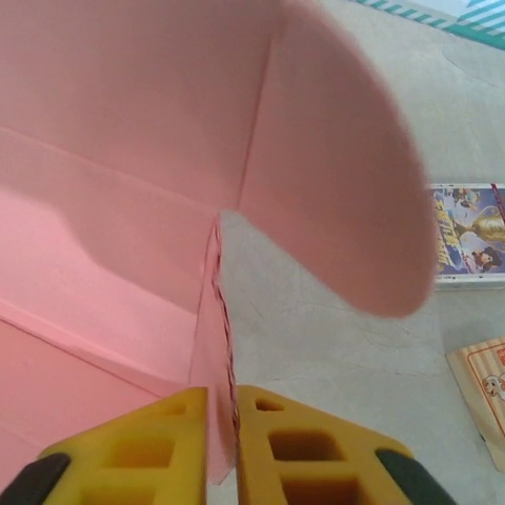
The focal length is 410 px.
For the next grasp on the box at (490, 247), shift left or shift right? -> right
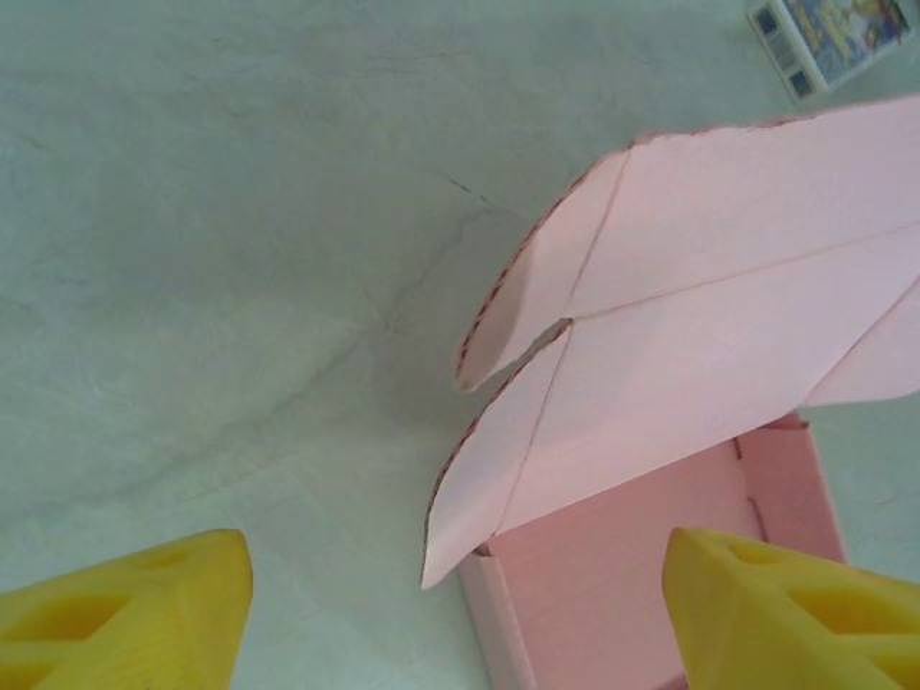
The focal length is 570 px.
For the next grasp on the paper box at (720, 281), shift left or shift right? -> right
